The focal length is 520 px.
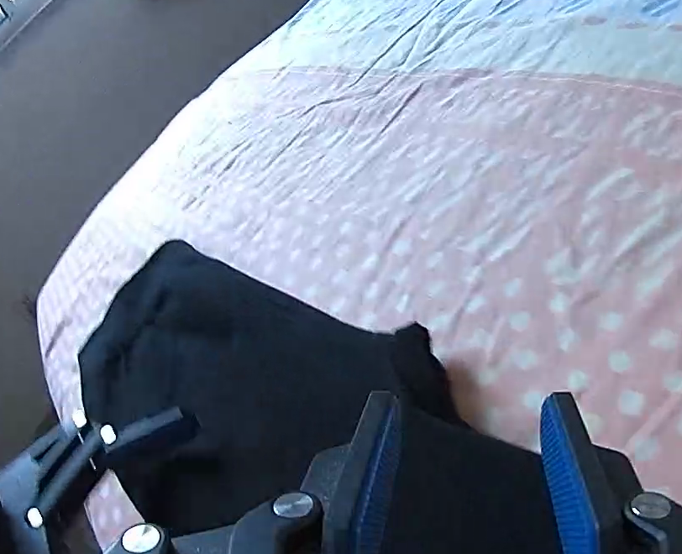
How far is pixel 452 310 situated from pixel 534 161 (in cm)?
10.2

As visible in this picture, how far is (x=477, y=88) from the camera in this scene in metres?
0.34

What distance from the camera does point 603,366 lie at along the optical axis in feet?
0.61

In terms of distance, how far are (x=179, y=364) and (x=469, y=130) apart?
9.42 inches

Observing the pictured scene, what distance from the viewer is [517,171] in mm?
273

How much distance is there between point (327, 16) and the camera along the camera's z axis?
0.61 meters

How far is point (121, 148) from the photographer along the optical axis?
1.33 metres

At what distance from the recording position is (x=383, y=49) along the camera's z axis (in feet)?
1.52

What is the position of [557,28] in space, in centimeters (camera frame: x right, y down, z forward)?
(15.5, -19.1, 33.5)

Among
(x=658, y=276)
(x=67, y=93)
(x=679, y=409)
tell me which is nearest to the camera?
(x=679, y=409)

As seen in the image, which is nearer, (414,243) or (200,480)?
(200,480)

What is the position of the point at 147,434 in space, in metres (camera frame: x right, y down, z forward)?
(-0.106, 0.081, 0.253)

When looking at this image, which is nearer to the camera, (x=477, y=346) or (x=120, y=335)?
(x=477, y=346)

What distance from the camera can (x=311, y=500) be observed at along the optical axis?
8.1 cm

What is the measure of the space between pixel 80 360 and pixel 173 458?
16.3 centimetres

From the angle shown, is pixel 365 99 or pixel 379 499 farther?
pixel 365 99

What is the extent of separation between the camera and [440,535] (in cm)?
17.3

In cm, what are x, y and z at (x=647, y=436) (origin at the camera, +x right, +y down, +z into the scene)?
(11.0, 6.1, 15.9)

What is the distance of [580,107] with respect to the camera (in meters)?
0.27

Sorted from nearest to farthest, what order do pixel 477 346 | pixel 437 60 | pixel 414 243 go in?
1. pixel 477 346
2. pixel 414 243
3. pixel 437 60

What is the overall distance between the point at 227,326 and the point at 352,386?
109mm

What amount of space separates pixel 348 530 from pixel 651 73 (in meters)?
0.31

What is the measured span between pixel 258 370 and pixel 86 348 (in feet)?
0.65
